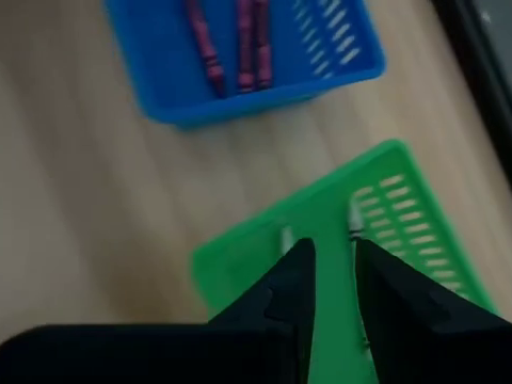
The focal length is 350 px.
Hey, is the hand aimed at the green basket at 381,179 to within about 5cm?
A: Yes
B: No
A
